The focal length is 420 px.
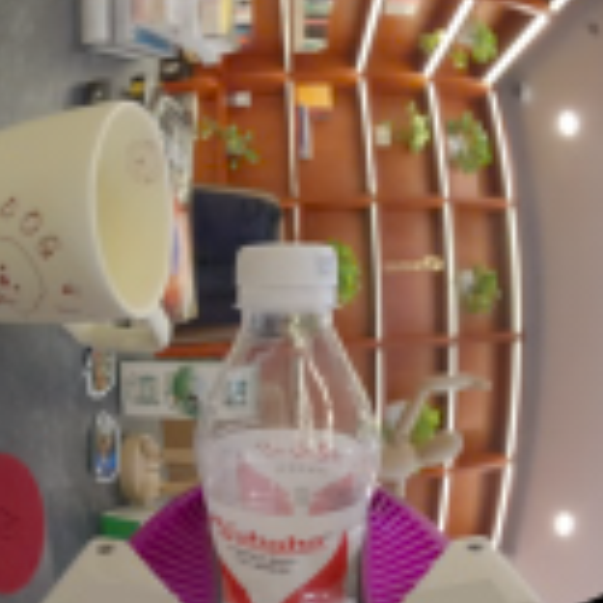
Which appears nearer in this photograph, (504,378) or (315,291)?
(315,291)

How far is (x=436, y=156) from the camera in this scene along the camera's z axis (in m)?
2.315

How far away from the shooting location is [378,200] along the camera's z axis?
2.262m

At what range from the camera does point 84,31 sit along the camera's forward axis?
0.257 m

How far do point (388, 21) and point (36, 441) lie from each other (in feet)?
8.206

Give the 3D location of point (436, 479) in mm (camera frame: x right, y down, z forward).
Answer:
(861, 1112, 2393)

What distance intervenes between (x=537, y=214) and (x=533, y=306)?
1.821 ft

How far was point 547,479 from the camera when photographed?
6.820 ft

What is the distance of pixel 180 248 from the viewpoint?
0.430 metres

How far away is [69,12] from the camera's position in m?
0.237

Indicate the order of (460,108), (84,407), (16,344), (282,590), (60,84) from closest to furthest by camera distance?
(282,590), (16,344), (60,84), (84,407), (460,108)

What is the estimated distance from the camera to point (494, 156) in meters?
2.364

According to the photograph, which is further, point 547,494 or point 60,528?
point 547,494

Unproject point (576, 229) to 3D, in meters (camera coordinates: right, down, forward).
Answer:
(1.478, -0.394, 1.883)

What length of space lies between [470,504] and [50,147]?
2.948 m

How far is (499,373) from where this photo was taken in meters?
2.424

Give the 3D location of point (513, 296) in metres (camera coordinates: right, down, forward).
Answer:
(1.265, -0.036, 2.289)

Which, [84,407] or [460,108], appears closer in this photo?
[84,407]

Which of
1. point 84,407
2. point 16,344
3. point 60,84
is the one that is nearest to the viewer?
point 16,344

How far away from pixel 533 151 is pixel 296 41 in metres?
1.537

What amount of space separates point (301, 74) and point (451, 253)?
53.19 inches

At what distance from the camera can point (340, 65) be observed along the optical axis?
2.294 m

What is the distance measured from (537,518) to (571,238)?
1.723m
